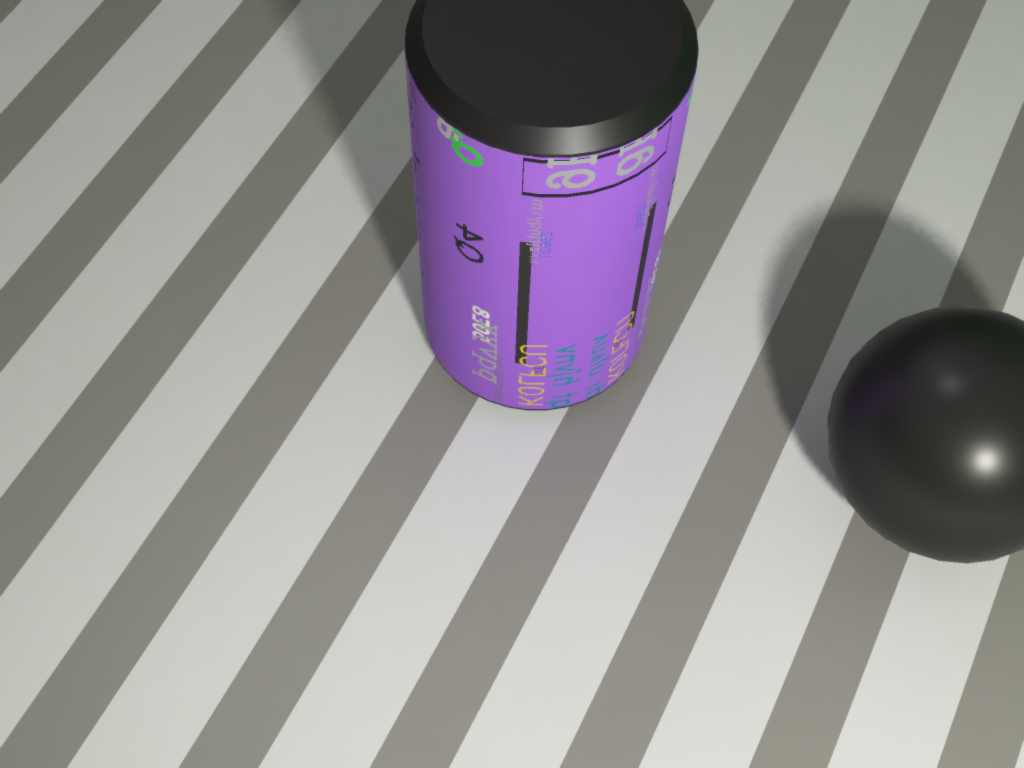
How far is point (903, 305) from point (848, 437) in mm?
87

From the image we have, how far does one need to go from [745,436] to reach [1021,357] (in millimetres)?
86

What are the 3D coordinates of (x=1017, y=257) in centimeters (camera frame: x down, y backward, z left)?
(-3.9, -41.9, -15.8)

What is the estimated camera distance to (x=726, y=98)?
1.472ft

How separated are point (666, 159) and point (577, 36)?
0.114 ft

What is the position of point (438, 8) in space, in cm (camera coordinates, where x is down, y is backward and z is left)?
(-8.4, -30.0, 1.6)

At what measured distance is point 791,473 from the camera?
1.247ft

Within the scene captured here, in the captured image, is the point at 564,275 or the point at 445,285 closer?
the point at 564,275

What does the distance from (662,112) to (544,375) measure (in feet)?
0.321

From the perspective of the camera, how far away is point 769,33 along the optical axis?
1.521ft

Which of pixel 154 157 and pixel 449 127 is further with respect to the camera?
pixel 154 157

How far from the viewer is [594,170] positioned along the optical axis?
29.1 centimetres

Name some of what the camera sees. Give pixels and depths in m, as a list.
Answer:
- ball (936, 433): 0.320 m

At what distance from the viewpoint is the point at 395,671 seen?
350 mm

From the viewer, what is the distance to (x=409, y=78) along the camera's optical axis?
299 millimetres

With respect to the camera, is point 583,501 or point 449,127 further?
point 583,501

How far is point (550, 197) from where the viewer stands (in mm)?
298

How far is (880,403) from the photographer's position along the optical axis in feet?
1.083
